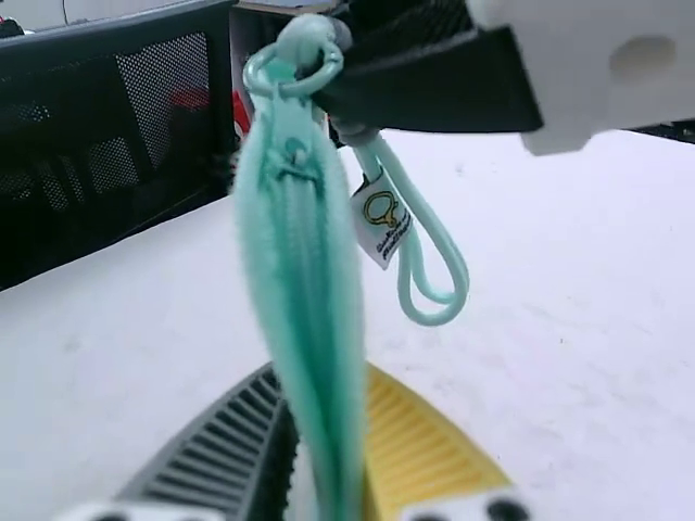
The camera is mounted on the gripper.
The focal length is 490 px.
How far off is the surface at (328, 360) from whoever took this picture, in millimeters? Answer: 106 millimeters
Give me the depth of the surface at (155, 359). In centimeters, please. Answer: 35 centimeters
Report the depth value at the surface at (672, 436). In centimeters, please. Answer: 27 centimeters
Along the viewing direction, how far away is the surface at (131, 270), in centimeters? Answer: 43 centimeters
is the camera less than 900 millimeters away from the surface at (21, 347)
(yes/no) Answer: yes
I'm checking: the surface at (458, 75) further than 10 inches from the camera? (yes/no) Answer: no
